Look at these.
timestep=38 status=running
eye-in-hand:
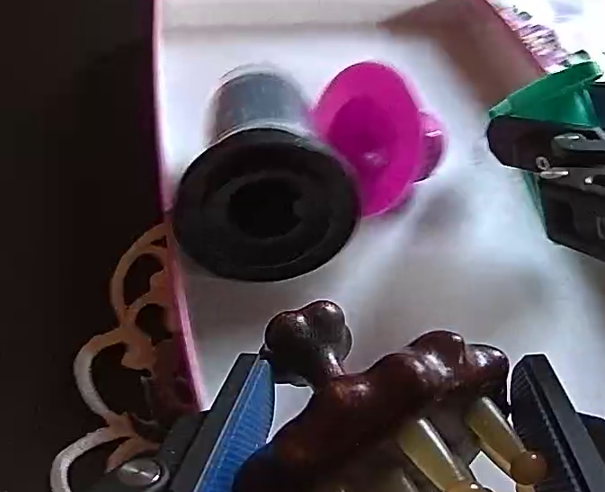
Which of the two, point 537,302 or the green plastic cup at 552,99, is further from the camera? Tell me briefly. point 537,302
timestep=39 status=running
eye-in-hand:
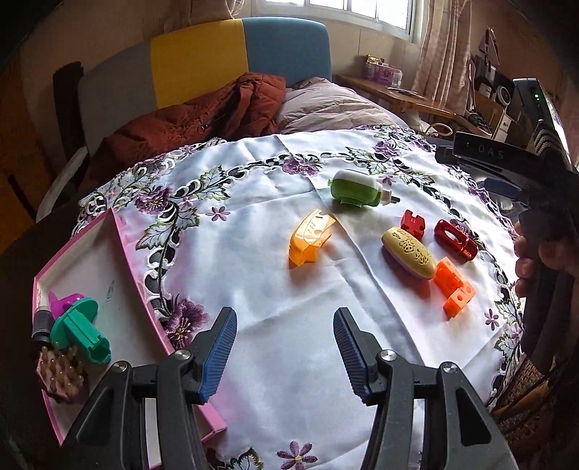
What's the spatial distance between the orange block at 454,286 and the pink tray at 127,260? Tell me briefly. About 34.5 centimeters.
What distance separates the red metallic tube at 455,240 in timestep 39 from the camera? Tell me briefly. About 24.1 centimeters.
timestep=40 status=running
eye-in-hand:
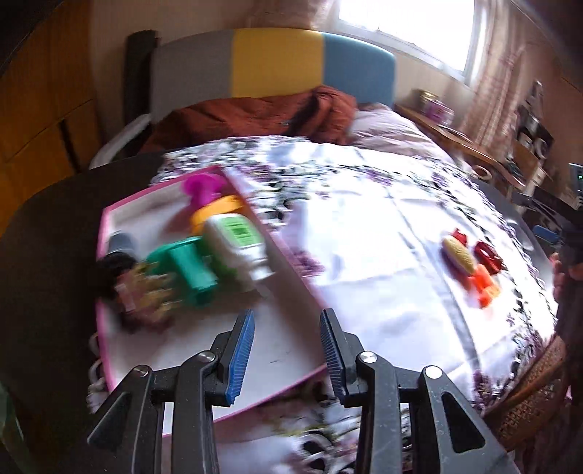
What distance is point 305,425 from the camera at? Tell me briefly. Close to 14.2 centimeters.
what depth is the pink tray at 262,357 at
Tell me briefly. About 17.3 centimeters from the camera.
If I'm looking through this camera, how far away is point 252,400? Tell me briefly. About 14.9 centimeters.
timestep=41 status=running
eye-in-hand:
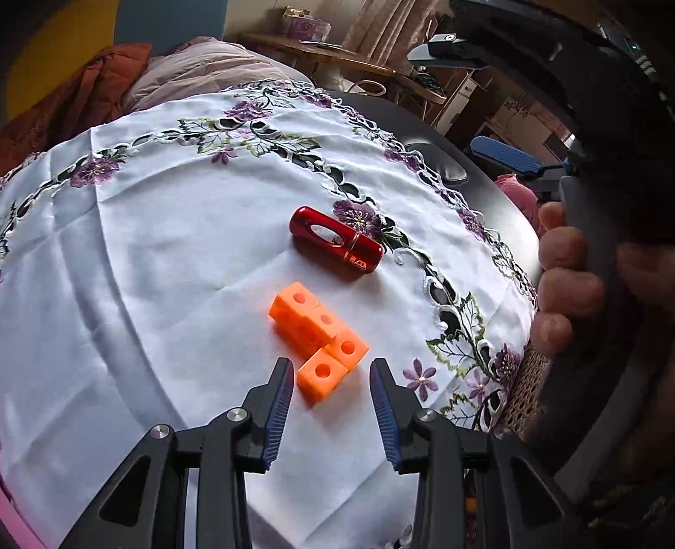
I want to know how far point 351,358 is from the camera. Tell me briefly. I'd estimate 13.7 centimeters.
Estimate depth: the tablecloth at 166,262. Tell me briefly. About 15.1 centimeters from the camera.
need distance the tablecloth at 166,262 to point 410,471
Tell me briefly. About 17.9 centimeters apart.
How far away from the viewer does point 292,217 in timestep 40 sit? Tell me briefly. About 28.6 centimeters from the camera.
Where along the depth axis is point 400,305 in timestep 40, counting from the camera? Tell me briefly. It's 21.5 centimeters away.
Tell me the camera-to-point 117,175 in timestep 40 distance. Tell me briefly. I'd estimate 35.3 centimeters.
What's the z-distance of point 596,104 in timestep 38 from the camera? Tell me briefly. The camera is 17.7 centimeters from point 596,104 in timestep 38.
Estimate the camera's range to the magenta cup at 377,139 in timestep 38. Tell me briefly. Its depth is about 19.4 centimeters.
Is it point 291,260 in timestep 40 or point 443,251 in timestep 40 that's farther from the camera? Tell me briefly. Point 443,251 in timestep 40, by depth.
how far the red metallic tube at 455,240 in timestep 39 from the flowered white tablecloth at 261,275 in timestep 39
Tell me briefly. Around 26.2 centimeters.
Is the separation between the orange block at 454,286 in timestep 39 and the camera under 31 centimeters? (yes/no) Yes.
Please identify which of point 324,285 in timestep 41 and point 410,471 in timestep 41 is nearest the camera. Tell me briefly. Point 410,471 in timestep 41, it seems.
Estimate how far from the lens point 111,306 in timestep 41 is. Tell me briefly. The camera is 11.9 centimeters from point 111,306 in timestep 41.
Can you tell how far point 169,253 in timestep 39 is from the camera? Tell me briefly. Estimated at 23.3 centimeters.
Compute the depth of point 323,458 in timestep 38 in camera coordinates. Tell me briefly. Estimated at 9.2 centimeters.
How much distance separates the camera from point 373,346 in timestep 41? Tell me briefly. I'd estimate 17.0 centimeters.
